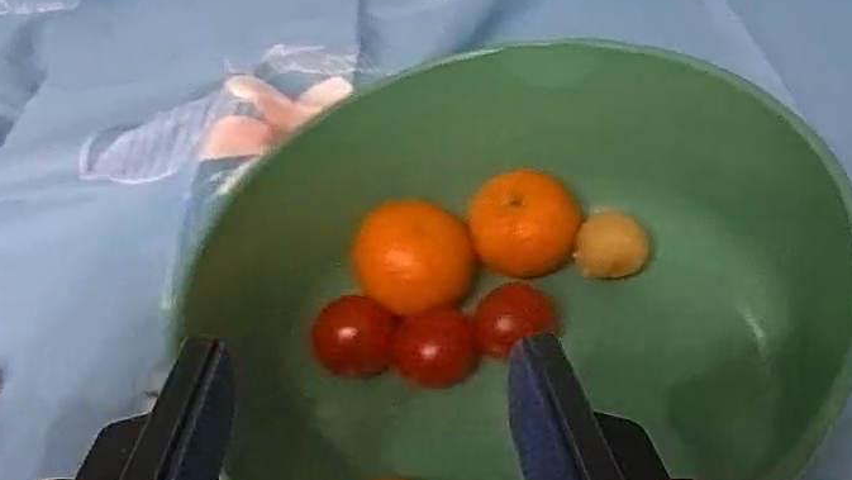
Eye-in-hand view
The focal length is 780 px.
relative to the green bowl at column 736, row 348, is the red tomato at column 350, row 337 left or right in the picture?

Left

At a 5.5 centimetres opening, is the red tomato at column 350, row 337 too wide for the gripper fingers?

No

